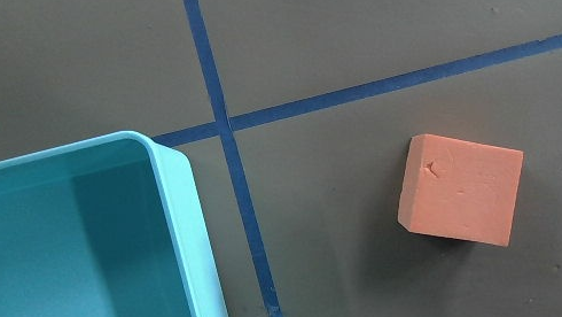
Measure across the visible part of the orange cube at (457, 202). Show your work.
Actual size ~ 6.0 cm
Edges: (451, 238), (468, 142)
Size in the image = sqrt((468 - 451)**2 + (238 - 142)**2) = 97 px
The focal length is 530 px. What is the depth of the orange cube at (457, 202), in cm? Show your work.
Depth = focal length * actual size / size in the image = 530 * 6.0 / 97 = 32.8 cm
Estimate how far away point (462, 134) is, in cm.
38.4
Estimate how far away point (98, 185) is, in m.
0.365
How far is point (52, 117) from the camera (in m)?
0.364
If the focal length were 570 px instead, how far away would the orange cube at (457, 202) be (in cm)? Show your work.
Depth = focal length * actual size / size in the image = 570 * 6.0 / 97 = 35.3 cm
